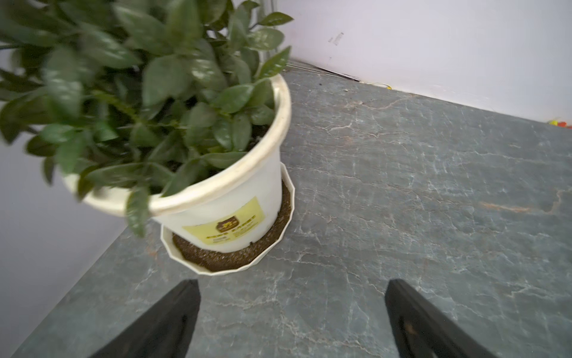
[request] how far do my fingers have to go to hit the large potted plant, each way
Answer in centimeters. Round it. Just the number. Use signs: + is right and up and forward.
[reply] -6, 8, 3
